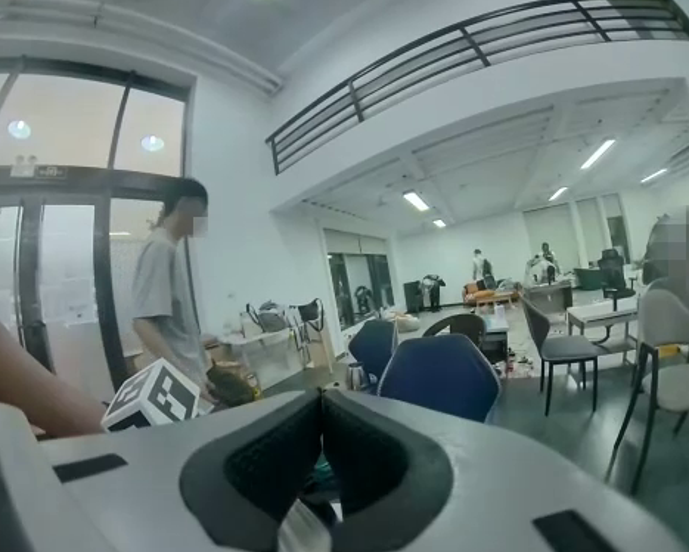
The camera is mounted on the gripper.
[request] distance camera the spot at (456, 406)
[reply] About 0.771 metres.
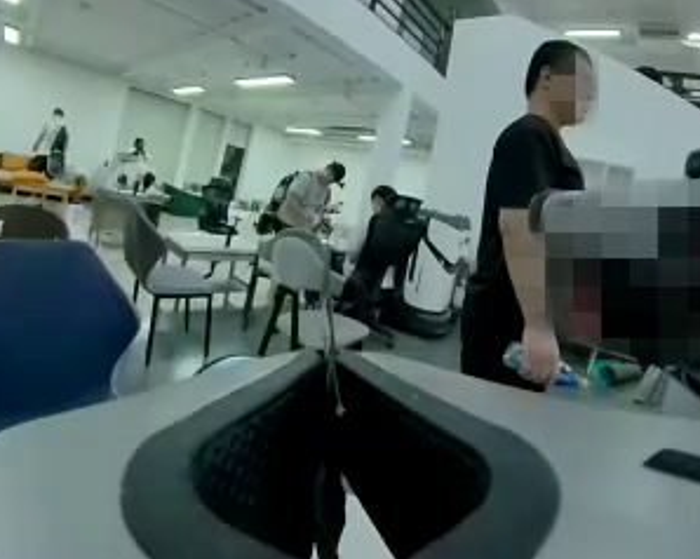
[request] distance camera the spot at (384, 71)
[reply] About 3.482 metres.
